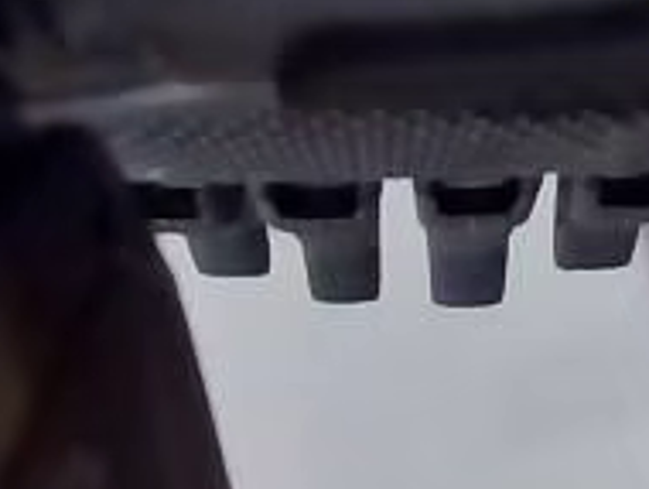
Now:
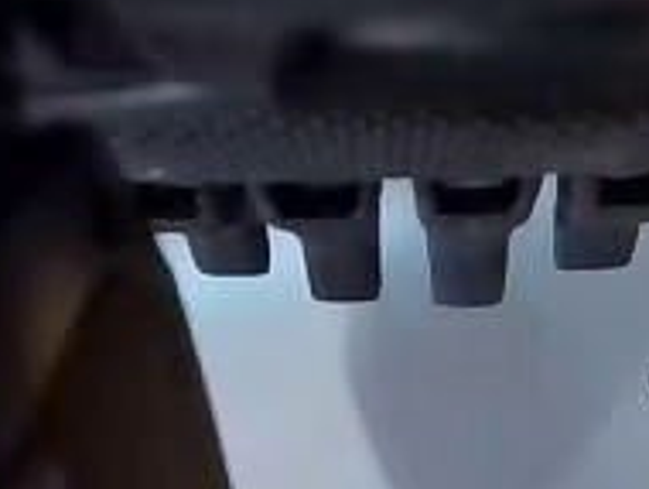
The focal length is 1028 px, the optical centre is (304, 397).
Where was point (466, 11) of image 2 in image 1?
on the gripper
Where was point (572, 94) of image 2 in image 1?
on the gripper
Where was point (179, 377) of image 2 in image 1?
on the gripper
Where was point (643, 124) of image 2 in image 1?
on the gripper
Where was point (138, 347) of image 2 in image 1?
on the gripper
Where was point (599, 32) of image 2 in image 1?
on the gripper
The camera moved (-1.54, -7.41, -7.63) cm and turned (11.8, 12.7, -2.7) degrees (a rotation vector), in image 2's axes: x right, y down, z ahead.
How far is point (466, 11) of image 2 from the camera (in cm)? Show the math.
In image 1: it moves with the camera, so can't triangulate
Estimated depth: about 5.9 cm
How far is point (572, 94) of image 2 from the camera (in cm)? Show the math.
In image 1: it moves with the camera, so can't triangulate
Estimated depth: about 6.8 cm
